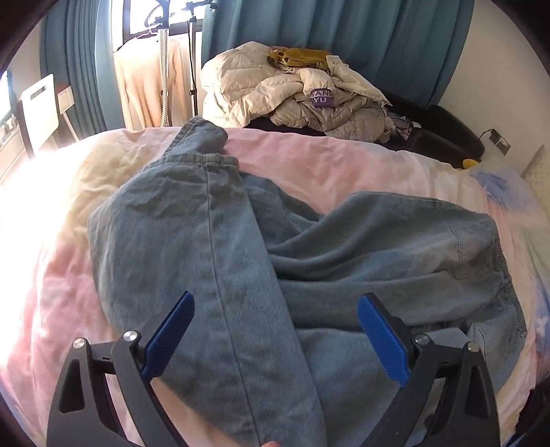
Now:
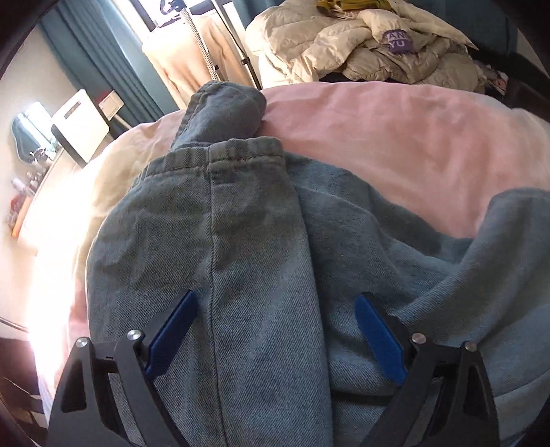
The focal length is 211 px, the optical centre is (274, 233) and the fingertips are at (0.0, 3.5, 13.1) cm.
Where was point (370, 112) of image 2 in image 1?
[285, 152]
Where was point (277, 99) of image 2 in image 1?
[232, 137]
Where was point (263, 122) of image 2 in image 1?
[223, 150]
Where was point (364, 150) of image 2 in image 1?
[278, 172]
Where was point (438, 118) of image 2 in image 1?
[325, 157]
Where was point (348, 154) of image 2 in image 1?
[270, 173]
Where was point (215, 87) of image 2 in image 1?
[201, 121]
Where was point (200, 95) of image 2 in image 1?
[191, 124]
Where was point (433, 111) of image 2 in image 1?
[324, 153]
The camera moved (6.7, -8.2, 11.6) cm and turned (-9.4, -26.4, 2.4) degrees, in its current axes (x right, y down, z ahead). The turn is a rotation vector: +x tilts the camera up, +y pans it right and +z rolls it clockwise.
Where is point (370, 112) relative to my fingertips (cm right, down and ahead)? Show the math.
In image 1: (285, 152)
Lens distortion: too large to triangulate
Estimated depth ≈ 15.8 cm
Right of the camera ≈ 9.0 cm
Down from the camera ≈ -11.4 cm
Offset = (right, down, depth) - fingertips = (9.0, -11.4, 15.8) - (0.0, 3.5, 13.1) = (9.0, -14.9, 2.7) cm
Between the fingers? no
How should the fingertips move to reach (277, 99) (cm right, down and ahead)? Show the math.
In image 1: (232, 137)
Lens distortion: too large to triangulate
Estimated depth ≈ 19.4 cm
Right of the camera ≈ 0.3 cm
Down from the camera ≈ -14.4 cm
Offset = (right, down, depth) - fingertips = (0.3, -14.4, 19.4) - (0.0, 3.5, 13.1) = (0.3, -17.9, 6.3) cm
Between the fingers? no
